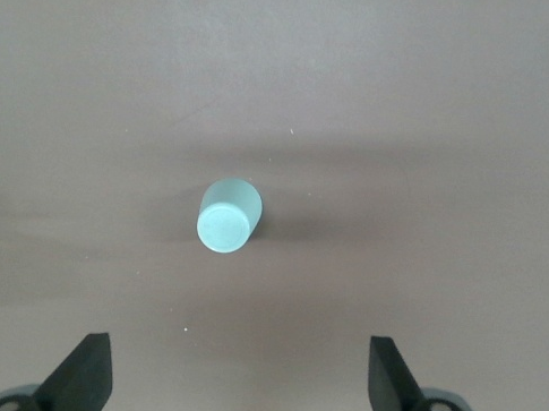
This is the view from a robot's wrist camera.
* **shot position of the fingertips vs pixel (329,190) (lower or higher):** Lower
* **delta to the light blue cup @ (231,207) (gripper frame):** Left: 3.0 cm, up: 0.4 cm and forward: 29.8 cm
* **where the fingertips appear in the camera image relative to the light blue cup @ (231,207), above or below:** Below
